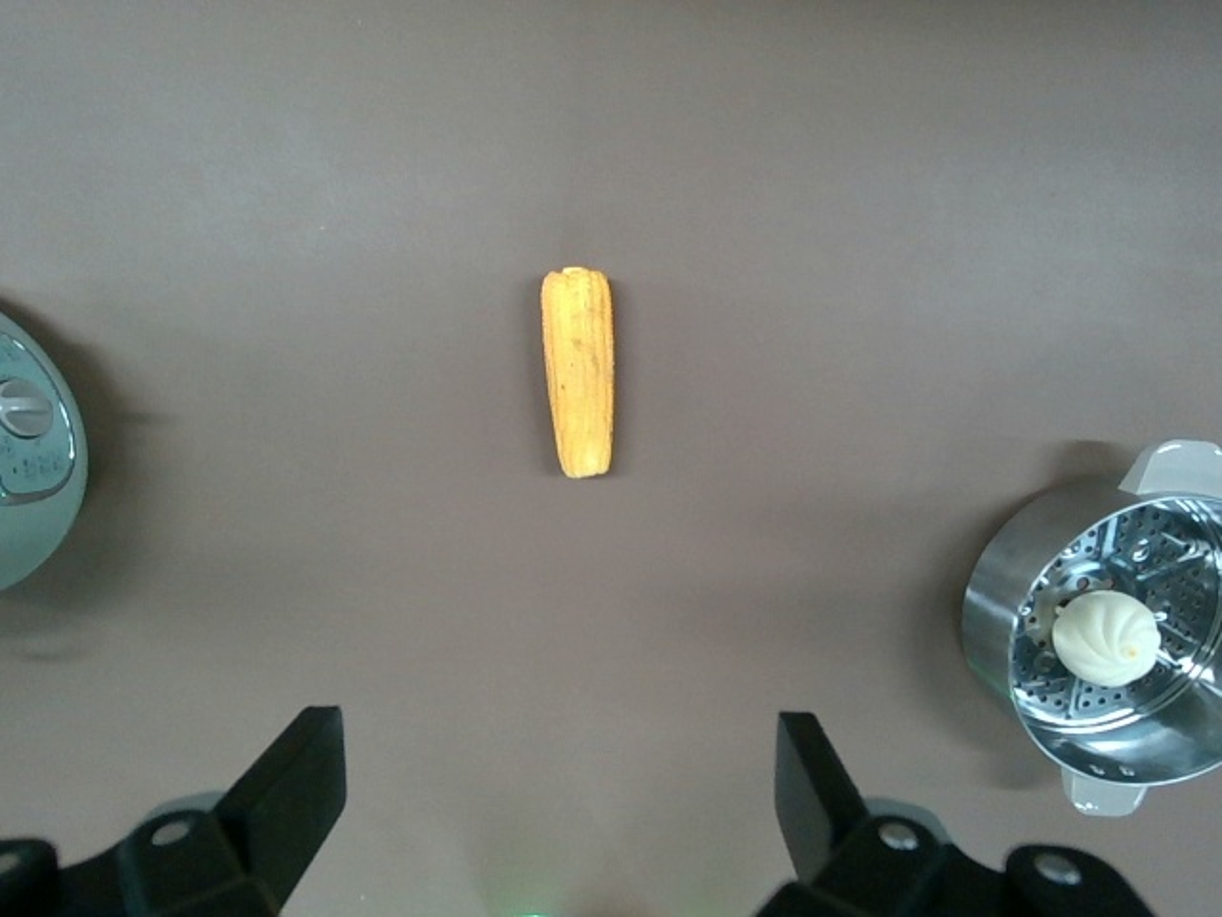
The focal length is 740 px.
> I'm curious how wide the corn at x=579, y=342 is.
4.9 cm
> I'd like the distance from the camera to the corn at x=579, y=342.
52.9 cm
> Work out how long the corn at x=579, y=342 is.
15.1 cm
